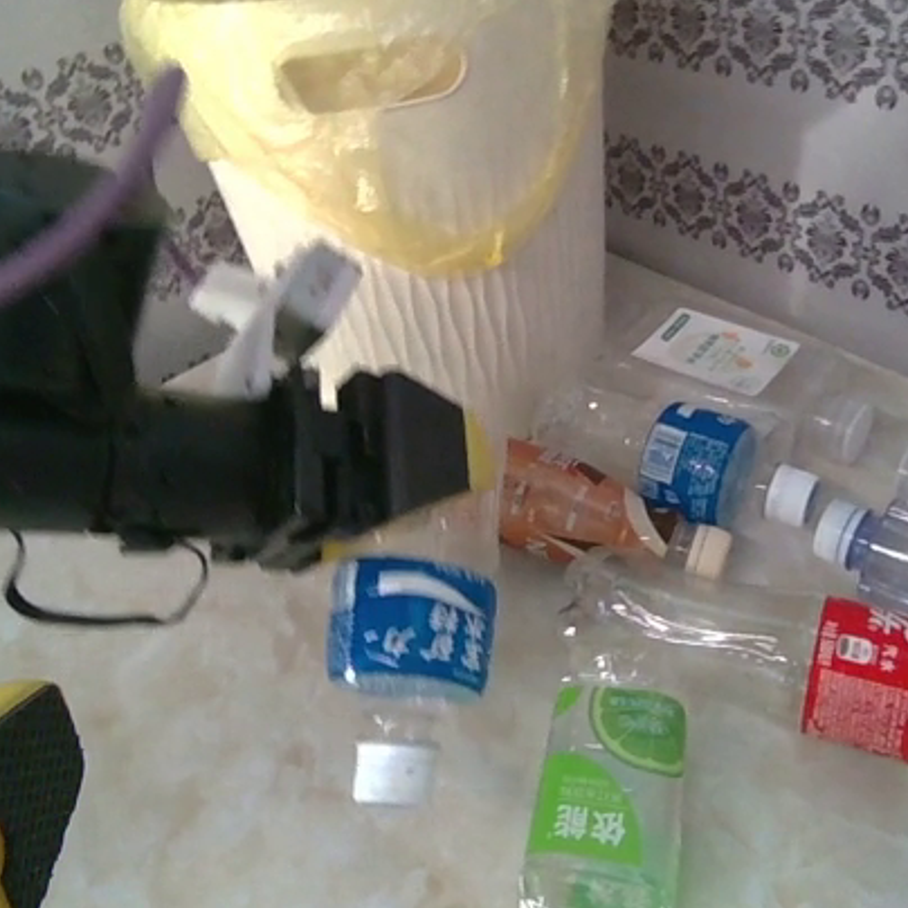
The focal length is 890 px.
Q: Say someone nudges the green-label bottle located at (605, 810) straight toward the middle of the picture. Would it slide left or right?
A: left
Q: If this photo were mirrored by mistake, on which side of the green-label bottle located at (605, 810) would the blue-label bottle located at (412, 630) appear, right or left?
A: right
